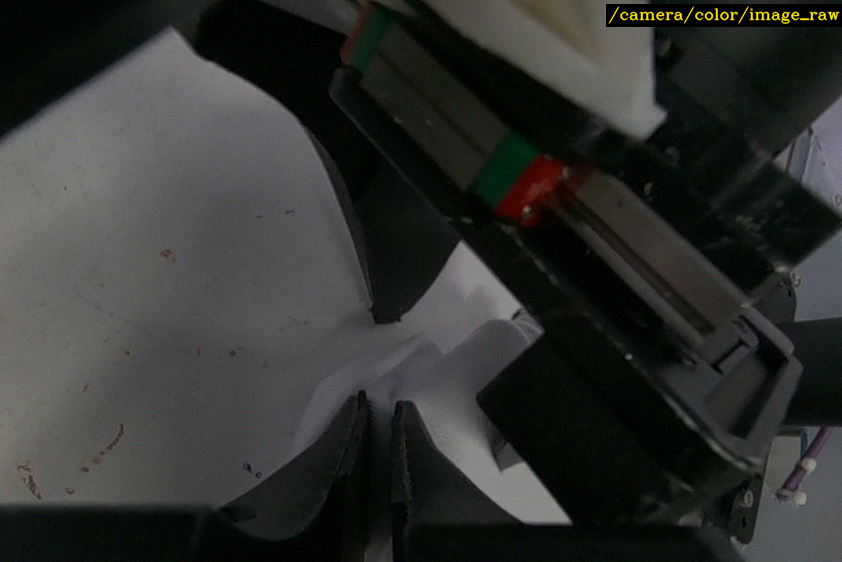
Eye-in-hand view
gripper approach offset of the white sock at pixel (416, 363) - 2 cm
